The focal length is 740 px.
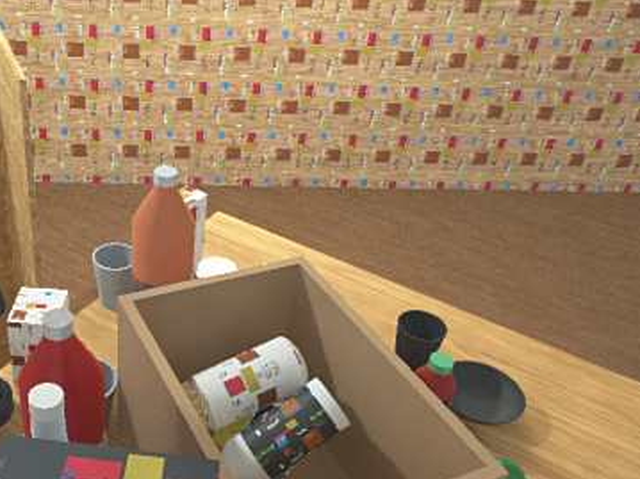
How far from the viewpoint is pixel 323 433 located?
2.778 feet

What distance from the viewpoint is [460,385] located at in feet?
3.78

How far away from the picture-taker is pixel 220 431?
94.1cm

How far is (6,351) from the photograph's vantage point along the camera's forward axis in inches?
81.71

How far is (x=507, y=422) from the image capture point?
3.518ft

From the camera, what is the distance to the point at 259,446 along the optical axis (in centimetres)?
83.2

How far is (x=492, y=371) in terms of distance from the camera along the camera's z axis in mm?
1160

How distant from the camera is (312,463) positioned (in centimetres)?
97.7

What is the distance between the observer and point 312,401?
2.780 feet
